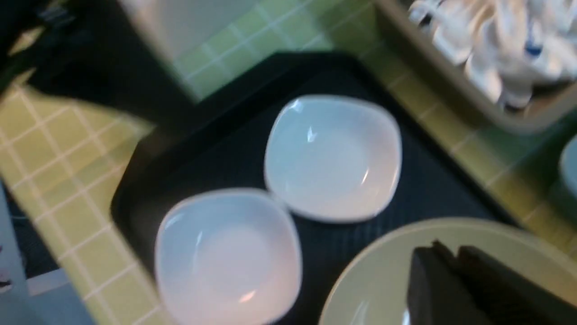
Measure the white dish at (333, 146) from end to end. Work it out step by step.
Actual span ≈ 13.2 cm
Opposite edges: (265, 150), (400, 167)
Apparent span = sqrt((400 - 265)^2 + (167 - 150)^2) = 136 px
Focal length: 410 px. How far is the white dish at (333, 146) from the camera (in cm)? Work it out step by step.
Distance from the camera = focal length * actual span / apparent span = 410 * 13.2 / 136 = 39.8 cm
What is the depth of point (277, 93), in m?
0.441
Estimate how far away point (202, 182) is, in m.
0.420
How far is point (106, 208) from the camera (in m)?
0.415
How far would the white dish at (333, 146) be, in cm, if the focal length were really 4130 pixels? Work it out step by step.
Distance from the camera = focal length * actual span / apparent span = 4130 * 13.2 / 136 = 400.9 cm
